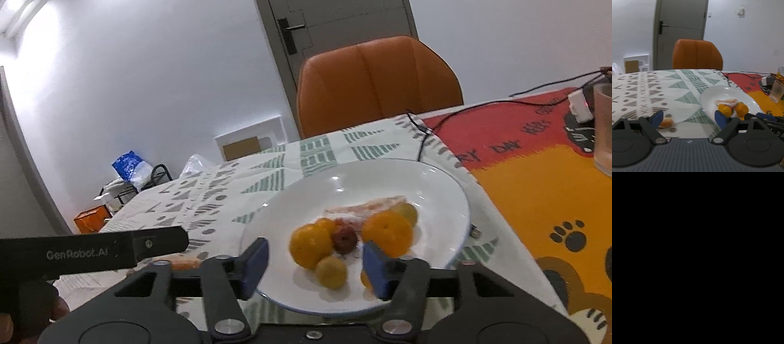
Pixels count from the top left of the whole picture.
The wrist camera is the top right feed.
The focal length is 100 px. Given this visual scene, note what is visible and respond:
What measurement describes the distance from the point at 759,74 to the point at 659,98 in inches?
34.10

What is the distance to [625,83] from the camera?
1.100 feet

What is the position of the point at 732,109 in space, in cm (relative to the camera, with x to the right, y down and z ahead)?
(11.0, 7.4, 29.0)

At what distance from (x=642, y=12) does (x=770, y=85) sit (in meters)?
1.821

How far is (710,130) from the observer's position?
0.231 m

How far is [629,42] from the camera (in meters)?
1.181

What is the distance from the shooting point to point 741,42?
3.130 ft

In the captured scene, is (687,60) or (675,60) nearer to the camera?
(675,60)

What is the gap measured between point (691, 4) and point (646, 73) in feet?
5.192

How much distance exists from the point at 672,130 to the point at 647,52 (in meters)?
1.565

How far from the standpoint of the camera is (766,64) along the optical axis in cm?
72.4

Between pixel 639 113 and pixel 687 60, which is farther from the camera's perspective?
pixel 687 60

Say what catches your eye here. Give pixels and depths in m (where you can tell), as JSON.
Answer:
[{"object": "loose orange fruit", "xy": [667, 122], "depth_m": 0.213}, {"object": "frosted cup", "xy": [777, 91]}, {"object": "orange chair", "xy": [697, 54], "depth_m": 0.821}, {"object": "plate", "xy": [716, 92], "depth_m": 0.342}]

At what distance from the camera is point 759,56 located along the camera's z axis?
786 millimetres

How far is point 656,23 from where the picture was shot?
1.222 m

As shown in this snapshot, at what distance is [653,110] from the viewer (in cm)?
24.7

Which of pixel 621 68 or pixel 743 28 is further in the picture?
pixel 621 68

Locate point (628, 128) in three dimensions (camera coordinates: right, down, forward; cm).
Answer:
(-5.8, 3.6, 6.2)
